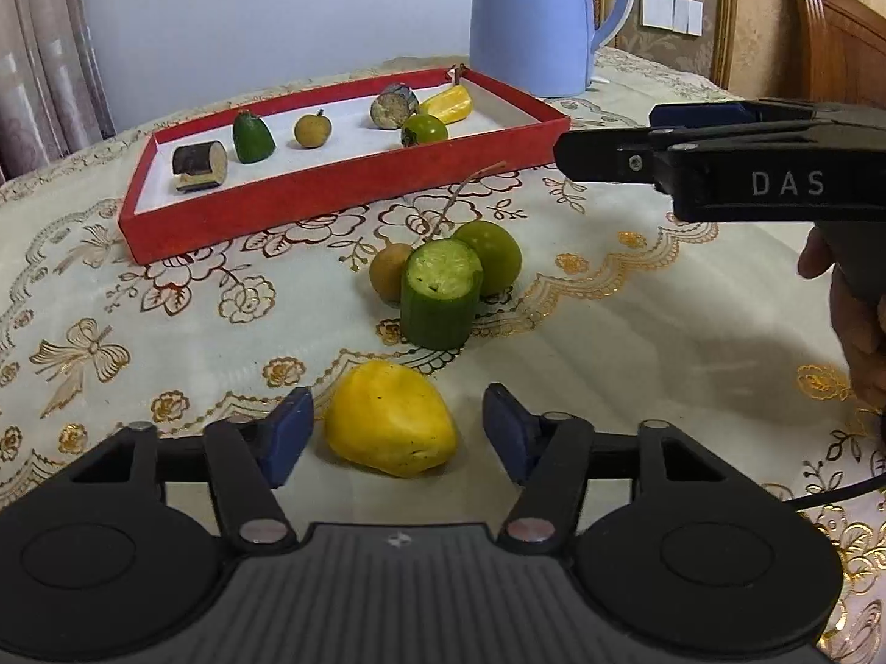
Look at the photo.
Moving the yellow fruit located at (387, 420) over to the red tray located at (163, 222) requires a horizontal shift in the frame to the left.
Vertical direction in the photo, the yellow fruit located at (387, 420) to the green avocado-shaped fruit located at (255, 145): up.
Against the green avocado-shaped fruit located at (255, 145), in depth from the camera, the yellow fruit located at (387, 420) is closer.
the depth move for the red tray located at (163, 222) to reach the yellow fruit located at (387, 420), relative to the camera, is closer
